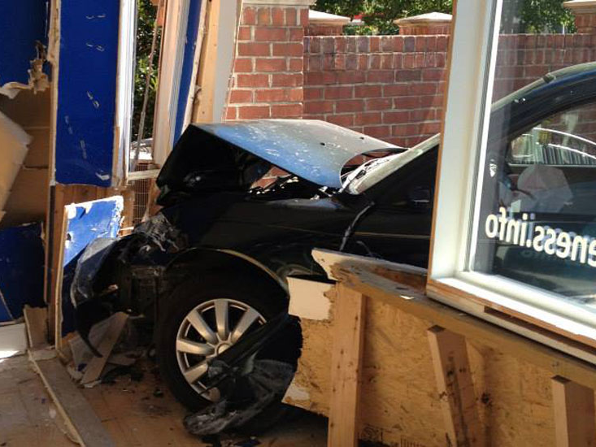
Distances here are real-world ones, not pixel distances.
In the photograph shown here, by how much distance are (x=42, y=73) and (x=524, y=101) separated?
3185 mm

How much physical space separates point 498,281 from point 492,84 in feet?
2.25

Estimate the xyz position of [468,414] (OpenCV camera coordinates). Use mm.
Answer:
(639, 717, 3344)

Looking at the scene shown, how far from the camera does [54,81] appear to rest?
17.0 feet

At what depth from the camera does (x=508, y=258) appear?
3038mm

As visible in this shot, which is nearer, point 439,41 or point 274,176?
point 274,176

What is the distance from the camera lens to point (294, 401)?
4.07 meters

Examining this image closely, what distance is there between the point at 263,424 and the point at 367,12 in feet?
39.4

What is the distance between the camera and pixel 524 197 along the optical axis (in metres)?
3.03

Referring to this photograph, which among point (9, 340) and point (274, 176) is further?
point (274, 176)

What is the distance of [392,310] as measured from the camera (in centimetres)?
358

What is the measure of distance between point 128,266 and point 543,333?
9.03 ft

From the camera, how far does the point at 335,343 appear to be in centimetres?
374

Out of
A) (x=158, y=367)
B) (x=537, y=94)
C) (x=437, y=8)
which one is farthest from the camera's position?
(x=437, y=8)

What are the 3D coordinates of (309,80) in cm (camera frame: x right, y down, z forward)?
(10, -126, 787)

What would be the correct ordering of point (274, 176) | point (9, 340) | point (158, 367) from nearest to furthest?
point (158, 367), point (9, 340), point (274, 176)

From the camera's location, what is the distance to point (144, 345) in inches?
217

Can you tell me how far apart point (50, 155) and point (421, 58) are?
4590 millimetres

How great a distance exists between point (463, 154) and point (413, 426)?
1189mm

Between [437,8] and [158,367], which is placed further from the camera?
[437,8]

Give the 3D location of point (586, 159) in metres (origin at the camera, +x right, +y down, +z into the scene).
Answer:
(0.97, -0.21, 3.00)

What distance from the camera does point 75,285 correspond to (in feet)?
16.5

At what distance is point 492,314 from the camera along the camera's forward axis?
305 cm
